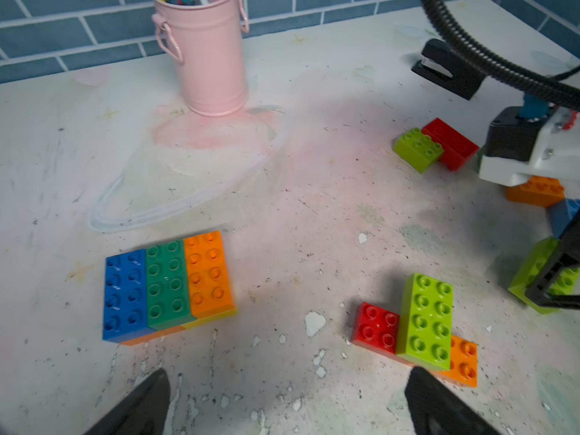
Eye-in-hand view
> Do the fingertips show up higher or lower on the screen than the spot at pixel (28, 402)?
Higher.
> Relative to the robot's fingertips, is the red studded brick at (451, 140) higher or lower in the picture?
Higher.
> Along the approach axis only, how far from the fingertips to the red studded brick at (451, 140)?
25.3cm.
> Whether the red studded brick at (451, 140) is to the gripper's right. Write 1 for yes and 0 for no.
1
